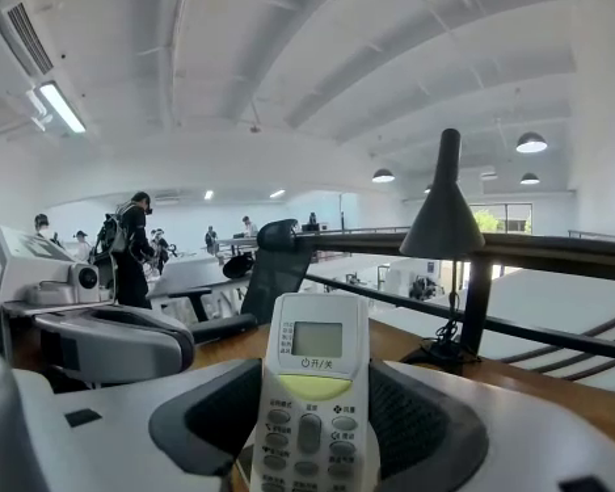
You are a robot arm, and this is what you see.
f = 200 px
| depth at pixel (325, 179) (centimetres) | 476 |
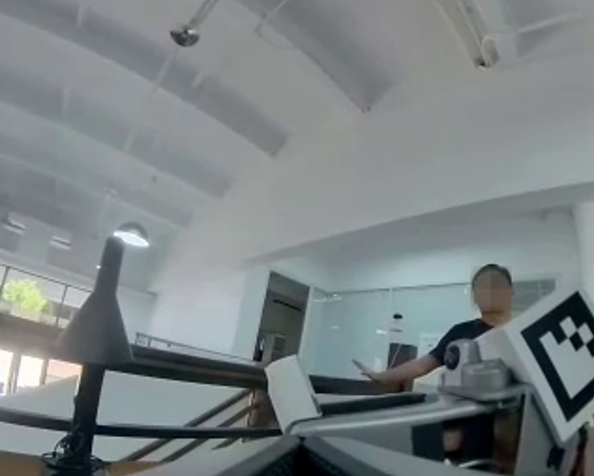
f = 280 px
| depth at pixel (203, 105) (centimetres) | 323 |
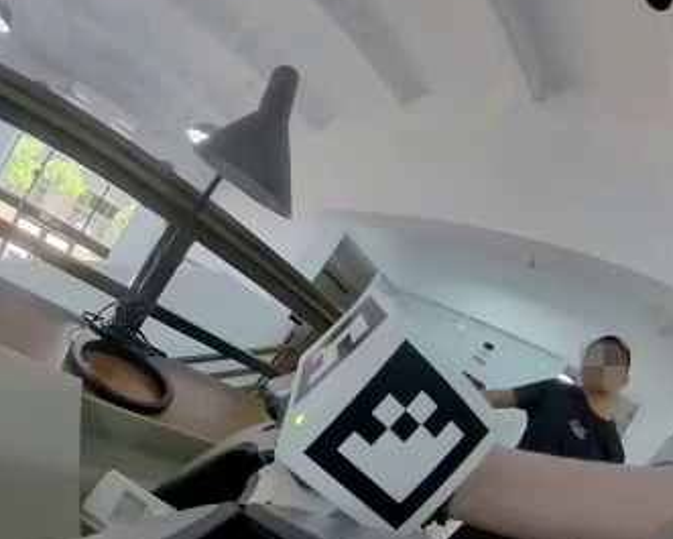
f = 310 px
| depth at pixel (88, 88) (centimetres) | 412 |
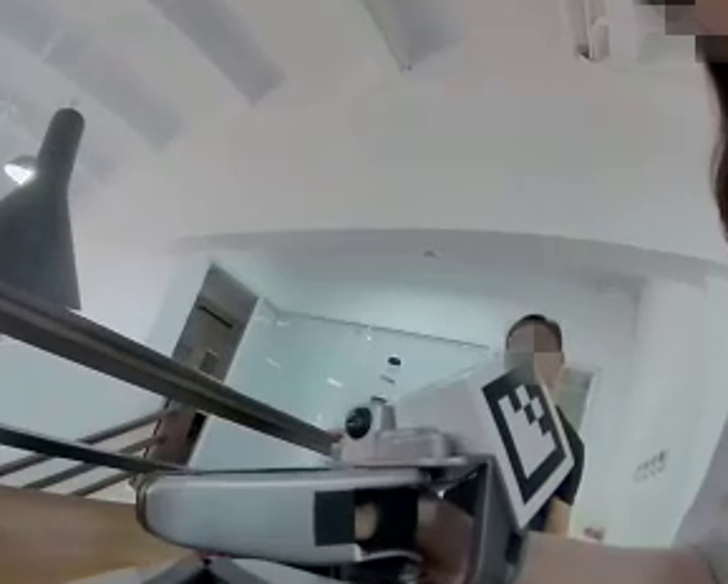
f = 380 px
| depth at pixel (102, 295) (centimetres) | 347 |
